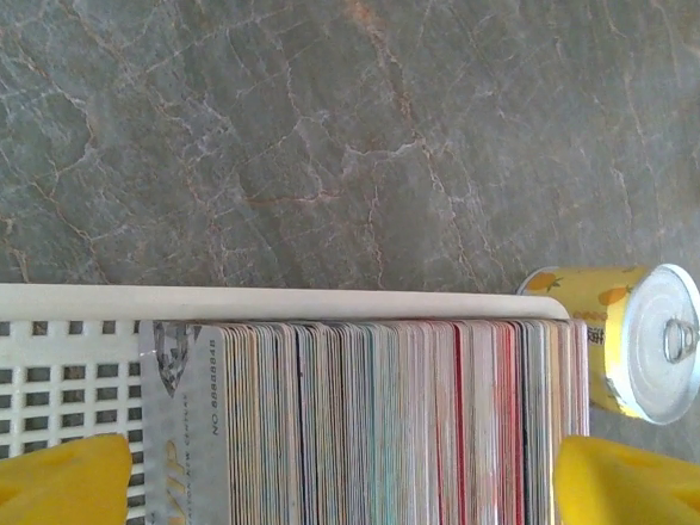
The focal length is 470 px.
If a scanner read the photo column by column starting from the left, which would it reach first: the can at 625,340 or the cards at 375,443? The cards
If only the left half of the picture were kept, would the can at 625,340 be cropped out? Yes
